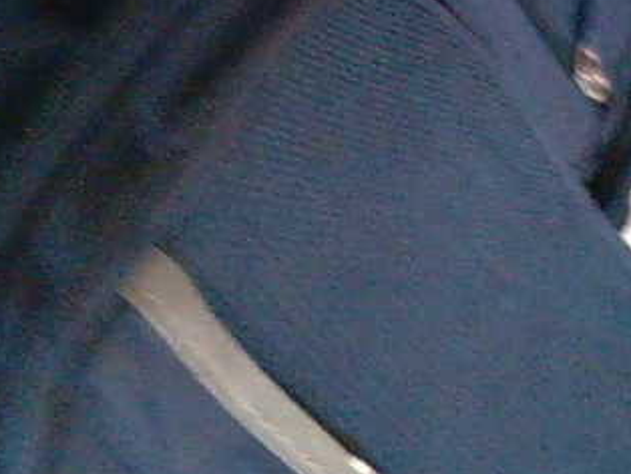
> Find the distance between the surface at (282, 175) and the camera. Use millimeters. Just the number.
152
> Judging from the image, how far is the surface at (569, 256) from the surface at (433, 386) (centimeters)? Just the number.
5.0
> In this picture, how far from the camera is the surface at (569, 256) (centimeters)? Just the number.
19.4
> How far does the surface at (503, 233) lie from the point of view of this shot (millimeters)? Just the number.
180
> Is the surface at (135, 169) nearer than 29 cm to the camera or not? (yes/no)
Yes.
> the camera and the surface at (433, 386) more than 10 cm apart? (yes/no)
Yes.
